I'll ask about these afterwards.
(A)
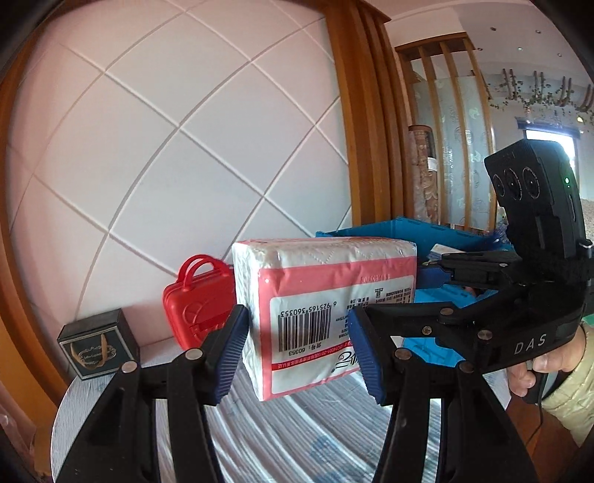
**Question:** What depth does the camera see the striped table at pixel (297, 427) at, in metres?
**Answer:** 0.389

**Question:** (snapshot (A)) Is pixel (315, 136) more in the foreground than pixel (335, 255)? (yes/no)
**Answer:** no

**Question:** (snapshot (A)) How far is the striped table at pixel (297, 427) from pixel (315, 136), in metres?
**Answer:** 1.057

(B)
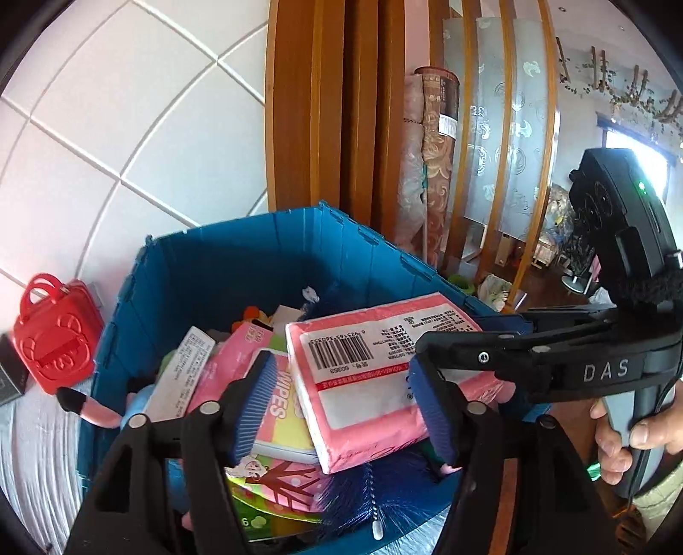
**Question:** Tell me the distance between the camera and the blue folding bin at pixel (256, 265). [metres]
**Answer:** 0.565

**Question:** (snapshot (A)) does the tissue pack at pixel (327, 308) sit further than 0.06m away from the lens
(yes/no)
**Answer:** yes

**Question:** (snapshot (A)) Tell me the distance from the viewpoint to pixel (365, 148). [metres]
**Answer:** 0.972

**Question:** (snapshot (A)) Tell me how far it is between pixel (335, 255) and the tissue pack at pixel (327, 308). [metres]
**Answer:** 0.028

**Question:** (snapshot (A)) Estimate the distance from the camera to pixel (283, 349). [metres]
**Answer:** 0.111

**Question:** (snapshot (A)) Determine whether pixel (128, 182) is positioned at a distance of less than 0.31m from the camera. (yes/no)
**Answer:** no

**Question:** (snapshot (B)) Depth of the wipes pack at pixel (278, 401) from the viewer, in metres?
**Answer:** 0.151

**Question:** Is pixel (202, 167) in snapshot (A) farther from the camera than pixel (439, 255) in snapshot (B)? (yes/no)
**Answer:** no

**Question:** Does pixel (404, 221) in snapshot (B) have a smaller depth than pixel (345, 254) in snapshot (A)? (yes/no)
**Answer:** no

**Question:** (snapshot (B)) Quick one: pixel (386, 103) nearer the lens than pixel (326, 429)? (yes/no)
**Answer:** no

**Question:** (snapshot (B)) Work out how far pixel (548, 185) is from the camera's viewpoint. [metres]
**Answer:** 0.810

